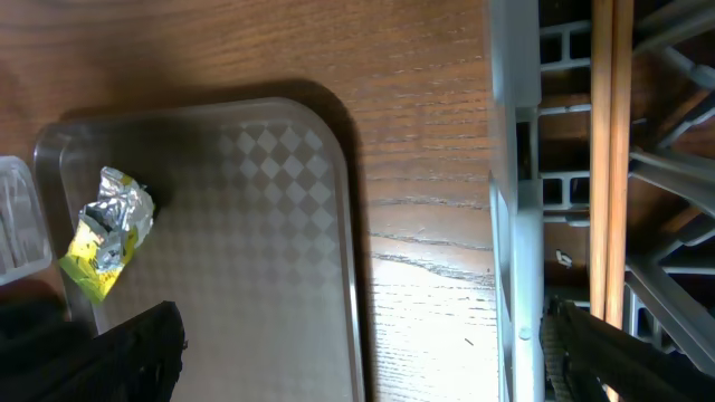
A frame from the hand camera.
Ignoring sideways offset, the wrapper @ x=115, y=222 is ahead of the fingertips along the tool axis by 7 inches.
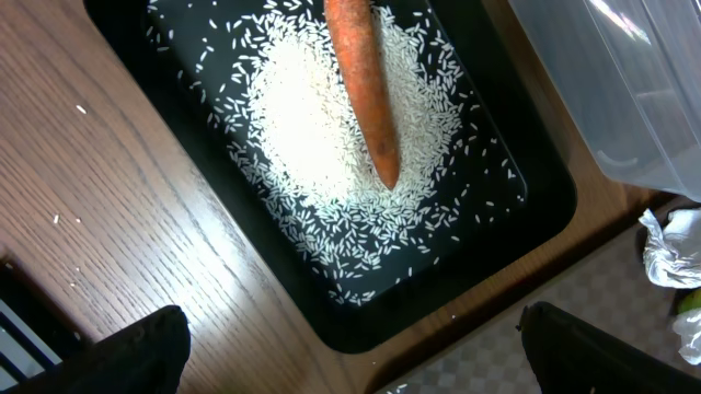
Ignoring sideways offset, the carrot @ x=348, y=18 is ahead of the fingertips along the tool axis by 6 inches.
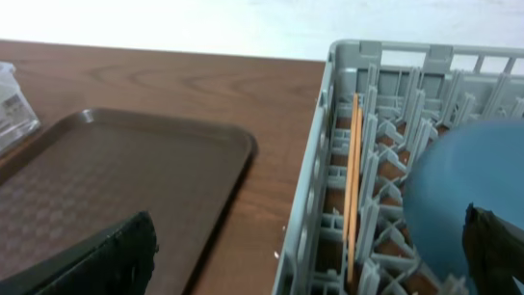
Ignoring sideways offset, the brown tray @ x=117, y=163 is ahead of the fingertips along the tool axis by 11 inches.
